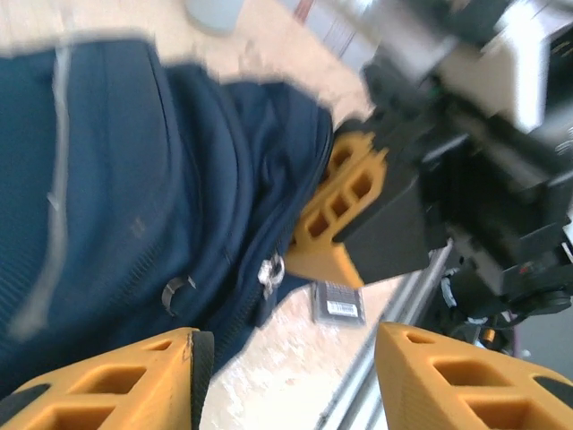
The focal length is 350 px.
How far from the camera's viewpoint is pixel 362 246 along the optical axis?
12.7 centimetres

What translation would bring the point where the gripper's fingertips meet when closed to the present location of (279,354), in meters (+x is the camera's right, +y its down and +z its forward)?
(-0.005, 0.090, 0.220)

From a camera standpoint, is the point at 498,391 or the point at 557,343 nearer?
the point at 498,391

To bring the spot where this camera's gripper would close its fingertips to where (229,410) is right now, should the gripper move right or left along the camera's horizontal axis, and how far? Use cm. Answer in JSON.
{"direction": "left", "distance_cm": 4.4}

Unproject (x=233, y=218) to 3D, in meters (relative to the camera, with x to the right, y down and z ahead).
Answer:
(-0.019, 0.001, 0.136)

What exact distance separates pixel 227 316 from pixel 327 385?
8.75 inches

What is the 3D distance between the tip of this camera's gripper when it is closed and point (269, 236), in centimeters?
4.8

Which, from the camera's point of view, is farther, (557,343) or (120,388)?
(557,343)

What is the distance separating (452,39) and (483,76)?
0.023m

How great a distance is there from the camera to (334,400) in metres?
0.312

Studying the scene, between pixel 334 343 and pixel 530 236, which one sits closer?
pixel 530 236

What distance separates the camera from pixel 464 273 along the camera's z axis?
405mm

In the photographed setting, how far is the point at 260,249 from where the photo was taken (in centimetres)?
13.3

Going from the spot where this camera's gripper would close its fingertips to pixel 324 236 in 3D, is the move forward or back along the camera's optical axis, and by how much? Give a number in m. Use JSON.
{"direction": "forward", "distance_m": 0.036}

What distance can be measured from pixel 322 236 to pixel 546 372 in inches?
3.02

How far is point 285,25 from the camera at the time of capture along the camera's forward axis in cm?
61.4

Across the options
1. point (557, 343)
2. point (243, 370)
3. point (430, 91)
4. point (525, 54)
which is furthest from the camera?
point (557, 343)

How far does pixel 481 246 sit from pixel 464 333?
0.345m

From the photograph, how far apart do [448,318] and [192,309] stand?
14.53 inches

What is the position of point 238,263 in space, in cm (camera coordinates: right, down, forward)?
(-1.7, 1.9, 13.6)

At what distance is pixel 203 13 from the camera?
0.478 metres

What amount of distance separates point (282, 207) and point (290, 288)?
0.136 ft

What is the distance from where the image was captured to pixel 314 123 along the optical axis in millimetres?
144

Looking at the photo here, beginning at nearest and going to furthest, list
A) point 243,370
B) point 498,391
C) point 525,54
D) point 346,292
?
point 498,391 < point 525,54 < point 243,370 < point 346,292

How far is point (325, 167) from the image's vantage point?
5.53 inches

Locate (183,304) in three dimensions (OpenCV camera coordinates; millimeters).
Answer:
(-38, 34, 132)

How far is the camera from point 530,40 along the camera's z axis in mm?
93
